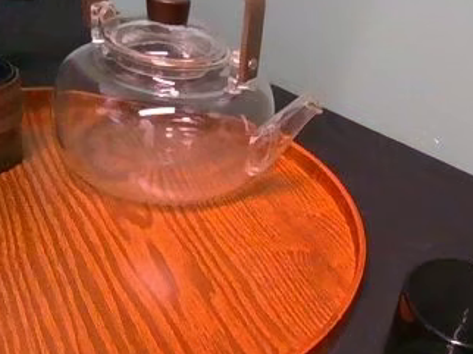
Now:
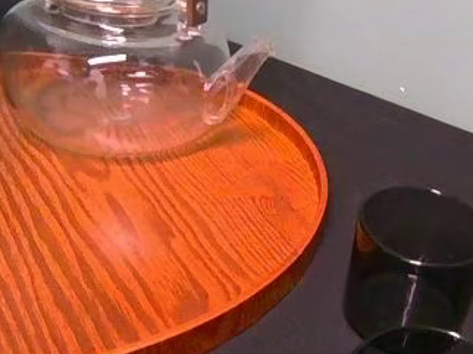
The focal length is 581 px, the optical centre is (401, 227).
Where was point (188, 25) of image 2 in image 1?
[239, 81]
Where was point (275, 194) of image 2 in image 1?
[313, 250]
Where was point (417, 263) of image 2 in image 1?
[458, 343]
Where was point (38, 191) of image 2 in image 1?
[83, 237]
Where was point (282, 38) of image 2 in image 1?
[324, 86]
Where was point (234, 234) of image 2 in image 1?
[272, 291]
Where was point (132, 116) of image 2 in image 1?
[175, 161]
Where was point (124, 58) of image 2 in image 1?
[173, 110]
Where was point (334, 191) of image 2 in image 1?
[370, 249]
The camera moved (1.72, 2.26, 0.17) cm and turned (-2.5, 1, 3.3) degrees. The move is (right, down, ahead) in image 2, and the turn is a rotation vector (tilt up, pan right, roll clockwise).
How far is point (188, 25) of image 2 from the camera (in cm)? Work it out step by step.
In image 1: (239, 81)
Lens distortion: small
With the camera's turn undone = (239, 81) rotated by (2.5, -1, -3.3) degrees = (217, 63)
Shift in y = 63 - 25 = 38 px
Pixels from centre = 63 - 227 = -164 px
Depth = (focal length * move down - pixels from centre * move ahead) / shift = (581 * 2.26 - (-164) * 0.17) / 38 = (1313.06 - (-27.88)) / 38 = 1340.94 / 38 = 35.3 cm
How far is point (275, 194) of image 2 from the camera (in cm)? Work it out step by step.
In image 1: (313, 250)
Lens distortion: small
With the camera's turn undone = (313, 250) rotated by (2.5, -1, -3.3) degrees = (303, 230)
Shift in y = 230 - 194 = 36 px
Pixels from centre = 230 - 227 = 3 px
Depth = (focal length * move down - pixels from centre * move ahead) / shift = (581 * 2.26 - 3 * 0.17) / 36 = (1313.06 - 0.51) / 36 = 1312.55 / 36 = 36.5 cm
